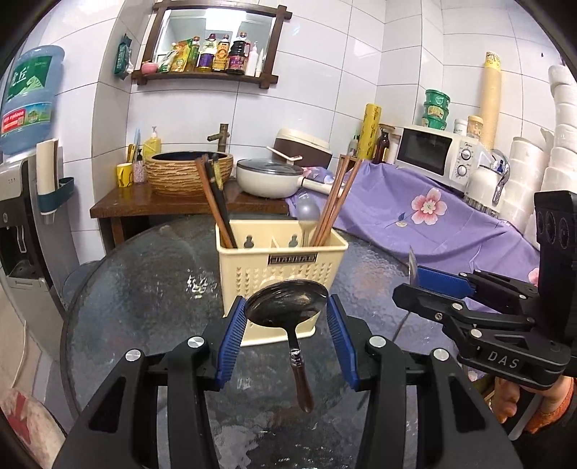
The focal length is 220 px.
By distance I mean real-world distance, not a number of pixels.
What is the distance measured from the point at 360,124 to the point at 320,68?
459 mm

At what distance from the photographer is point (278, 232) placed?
284 mm

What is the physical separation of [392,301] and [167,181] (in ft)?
2.579

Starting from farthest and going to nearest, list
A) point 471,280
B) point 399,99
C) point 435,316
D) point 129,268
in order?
point 399,99 → point 129,268 → point 471,280 → point 435,316

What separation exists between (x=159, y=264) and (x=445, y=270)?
2.729ft

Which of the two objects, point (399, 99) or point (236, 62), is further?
point (399, 99)

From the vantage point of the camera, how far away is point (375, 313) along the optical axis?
14.77 inches

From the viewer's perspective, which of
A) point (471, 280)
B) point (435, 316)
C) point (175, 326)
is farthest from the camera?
point (175, 326)

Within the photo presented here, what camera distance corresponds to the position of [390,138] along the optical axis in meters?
1.031

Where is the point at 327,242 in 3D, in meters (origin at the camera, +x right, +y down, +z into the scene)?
(0.051, -0.001, 0.284)

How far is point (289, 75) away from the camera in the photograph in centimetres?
97.7

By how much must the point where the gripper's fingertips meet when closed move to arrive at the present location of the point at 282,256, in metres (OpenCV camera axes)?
(-0.005, -0.021, 0.089)

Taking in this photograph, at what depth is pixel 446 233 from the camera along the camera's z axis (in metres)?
0.649

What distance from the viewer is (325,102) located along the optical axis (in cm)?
111.8

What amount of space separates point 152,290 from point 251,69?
3.519ft

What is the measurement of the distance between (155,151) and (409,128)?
1288mm

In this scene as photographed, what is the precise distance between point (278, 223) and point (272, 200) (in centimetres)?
61.5

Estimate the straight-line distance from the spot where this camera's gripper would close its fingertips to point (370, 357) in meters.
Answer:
0.067

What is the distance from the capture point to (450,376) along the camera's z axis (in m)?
0.051

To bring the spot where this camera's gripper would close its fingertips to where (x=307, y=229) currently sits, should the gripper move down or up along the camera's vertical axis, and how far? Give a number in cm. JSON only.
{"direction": "up", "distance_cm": 5.3}

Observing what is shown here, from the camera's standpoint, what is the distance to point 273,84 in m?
0.980

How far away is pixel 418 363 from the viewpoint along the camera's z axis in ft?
0.222

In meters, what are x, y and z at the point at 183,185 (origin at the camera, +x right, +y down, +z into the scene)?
(-0.377, -0.207, 0.715)

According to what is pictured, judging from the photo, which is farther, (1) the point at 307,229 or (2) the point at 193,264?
(2) the point at 193,264

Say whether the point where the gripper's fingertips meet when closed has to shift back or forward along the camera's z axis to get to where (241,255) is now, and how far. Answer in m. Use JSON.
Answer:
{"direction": "forward", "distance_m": 0.075}

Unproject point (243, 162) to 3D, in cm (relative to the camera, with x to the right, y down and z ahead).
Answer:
(-18.0, -32.8, 84.7)

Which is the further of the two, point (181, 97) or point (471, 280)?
point (181, 97)
